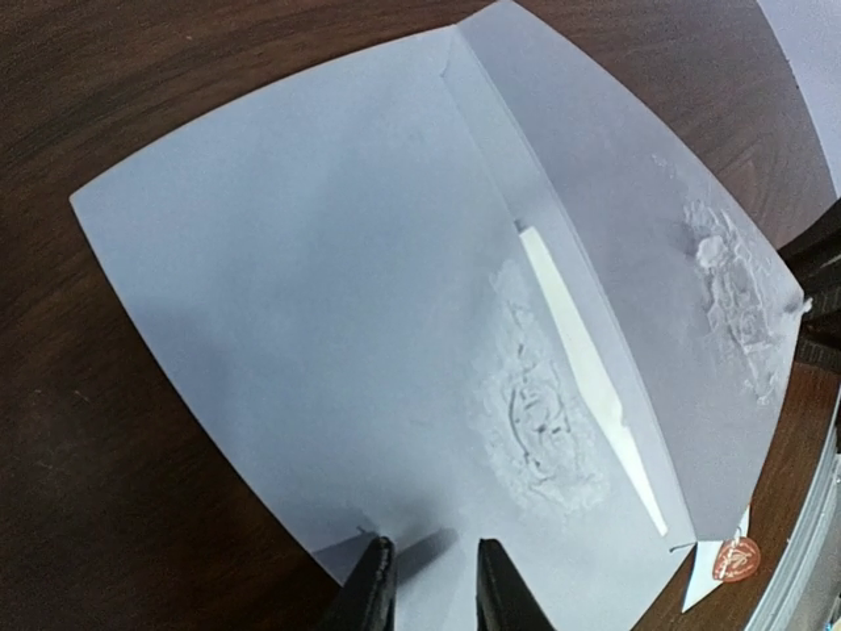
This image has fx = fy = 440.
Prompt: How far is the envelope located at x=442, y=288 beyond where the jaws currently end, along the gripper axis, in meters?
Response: 0.040

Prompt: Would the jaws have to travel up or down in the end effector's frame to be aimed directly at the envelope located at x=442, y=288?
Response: up

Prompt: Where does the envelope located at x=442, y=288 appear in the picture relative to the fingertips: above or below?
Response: above

